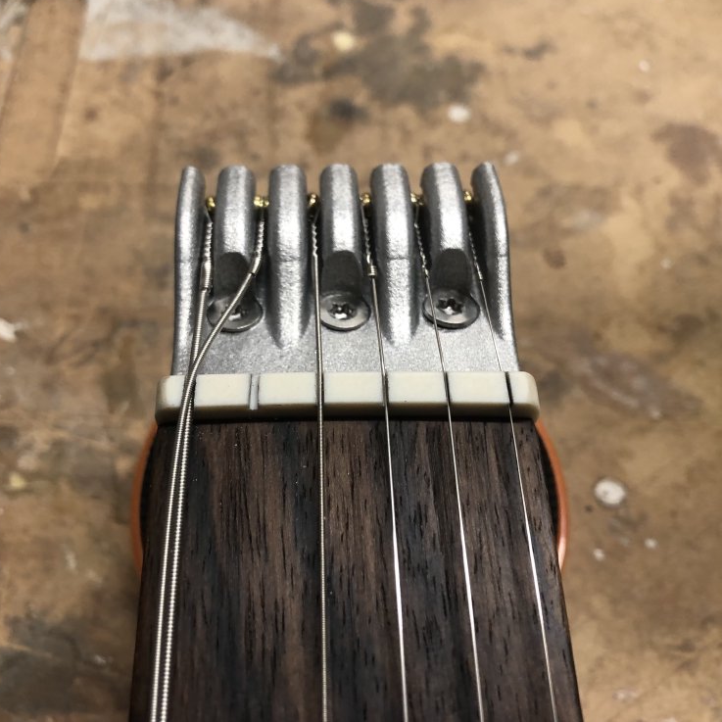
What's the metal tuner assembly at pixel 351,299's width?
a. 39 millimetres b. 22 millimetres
a
